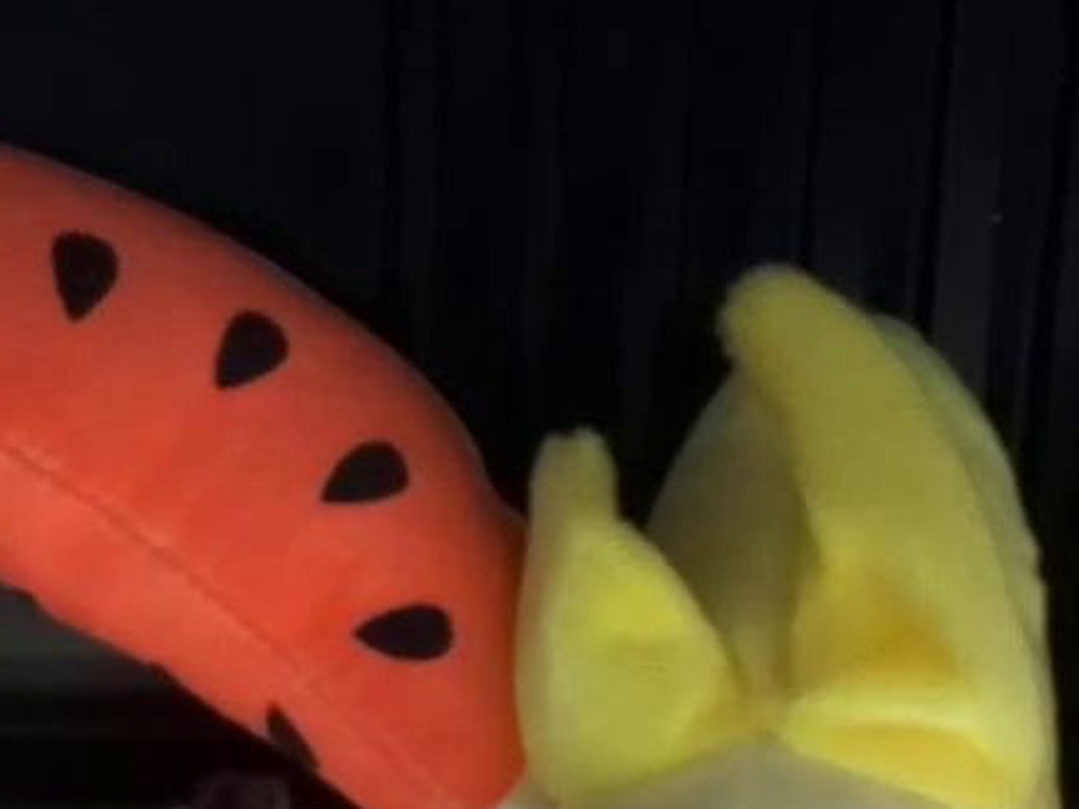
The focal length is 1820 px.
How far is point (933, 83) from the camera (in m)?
0.253
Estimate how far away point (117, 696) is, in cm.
27.5
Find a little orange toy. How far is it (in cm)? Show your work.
Position in the image: (6, 341)
Edge pixels: (22, 589), (241, 249)
Size in pixels = sqrt((241 - 22)**2 + (589 - 249)**2) = 404 px
Physical size ~ 5.1 cm
Distance = focal length * physical size / size in pixels = 1820 * 5.1 / 404 = 23.0 cm
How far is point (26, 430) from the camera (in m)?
0.218
